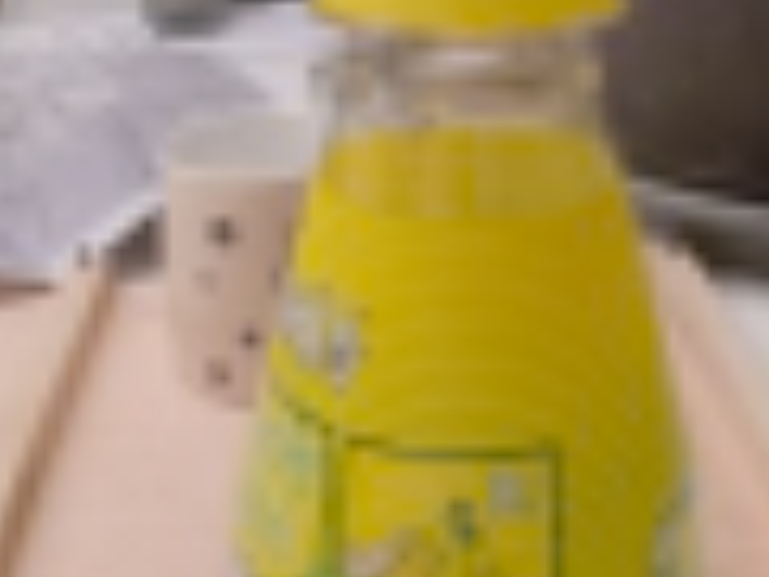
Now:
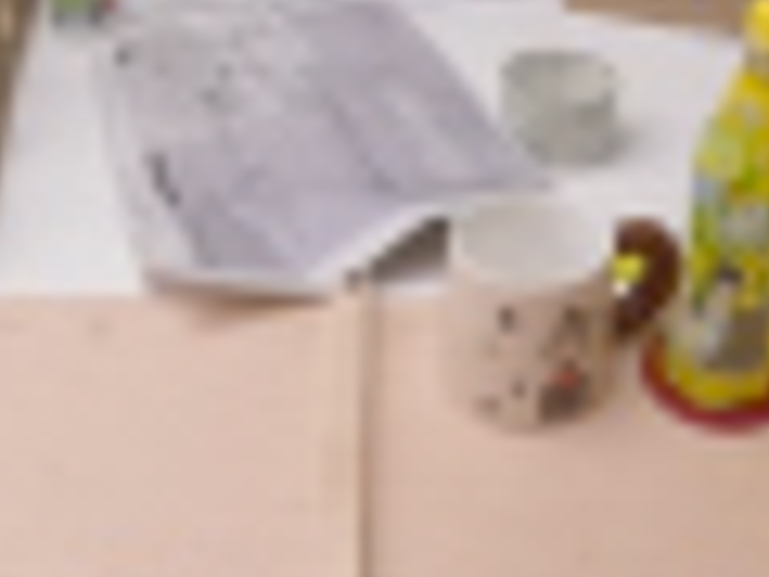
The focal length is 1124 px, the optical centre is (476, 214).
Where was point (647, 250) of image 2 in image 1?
hidden
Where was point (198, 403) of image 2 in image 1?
out of view
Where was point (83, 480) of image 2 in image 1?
out of view
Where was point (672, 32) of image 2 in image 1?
hidden
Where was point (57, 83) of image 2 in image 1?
out of view
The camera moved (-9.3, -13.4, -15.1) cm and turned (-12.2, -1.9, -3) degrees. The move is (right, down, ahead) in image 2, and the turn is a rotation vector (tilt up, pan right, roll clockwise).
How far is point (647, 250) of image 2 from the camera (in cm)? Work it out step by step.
Same point in image 1: hidden, so can't triangulate
Estimated depth ≈ 61.6 cm
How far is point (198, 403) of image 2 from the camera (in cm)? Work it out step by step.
Same point in image 1: out of view, so can't triangulate
Estimated depth ≈ 59.3 cm
